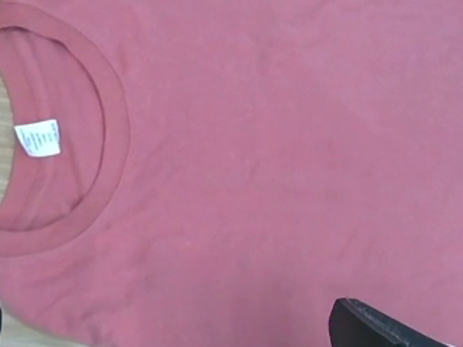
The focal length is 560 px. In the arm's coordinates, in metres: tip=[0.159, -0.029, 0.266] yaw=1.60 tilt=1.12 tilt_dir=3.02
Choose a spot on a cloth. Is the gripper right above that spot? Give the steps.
Cloth: pixel (311, 110)
Where the gripper would land: (61, 340)
Offset right in the picture ~ 0.211 m
Offset up in the picture ~ 0.204 m
Picture right, in the arm's axes = (cos(yaw), sin(yaw)) = (cos(1.60), sin(1.60)) = (-0.029, 1.000)
Picture up, in the arm's axes = (-sin(yaw), cos(yaw)) = (-1.000, -0.029)
Move = offset right * picture right + offset up * picture up = 0.211 * (-0.029, 1.000) + 0.204 * (-1.000, -0.029) = (-0.210, 0.205) m
New position = tip + move = (0.159, -0.029) + (-0.210, 0.205) = (-0.051, 0.176) m
Length of the move = sqrt((-0.210)**2 + 0.205**2) = 0.293 m
Lined up (within 0.02 m)? 0.293 >= 0.02, so no
